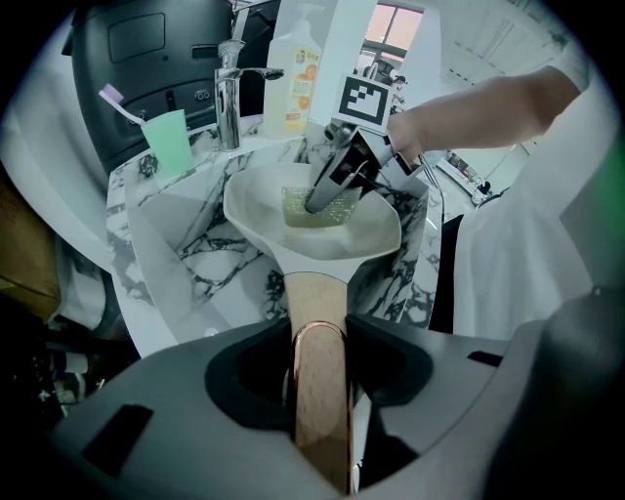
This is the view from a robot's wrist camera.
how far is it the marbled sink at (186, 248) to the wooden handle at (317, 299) about 0.307 m
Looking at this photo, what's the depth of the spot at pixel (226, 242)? about 0.279 m
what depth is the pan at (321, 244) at about 0.312 m
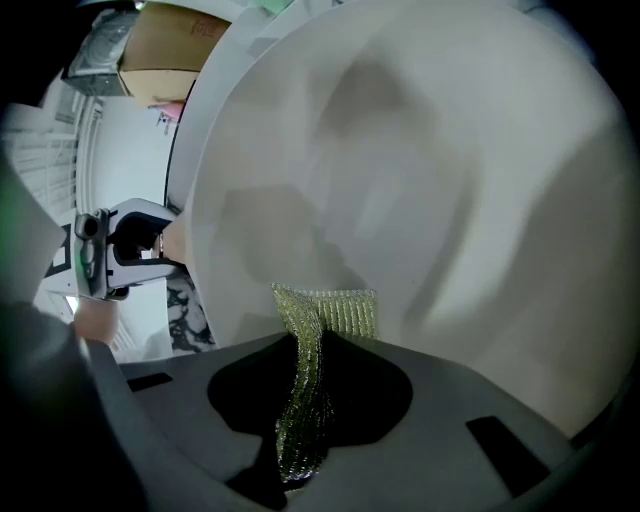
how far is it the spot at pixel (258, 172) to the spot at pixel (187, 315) about 0.152 m
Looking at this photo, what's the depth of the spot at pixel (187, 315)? about 0.116 m
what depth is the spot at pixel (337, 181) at about 0.137 m
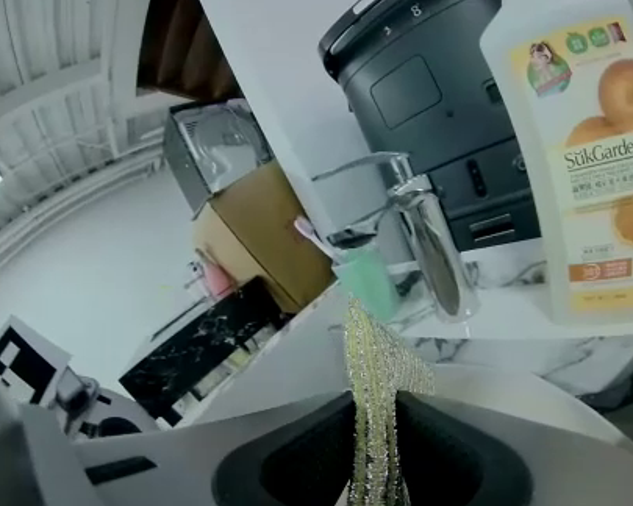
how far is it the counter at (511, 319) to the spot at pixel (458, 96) about 0.483 m
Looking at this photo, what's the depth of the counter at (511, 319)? about 0.160 m
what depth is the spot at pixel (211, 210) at about 0.709 m
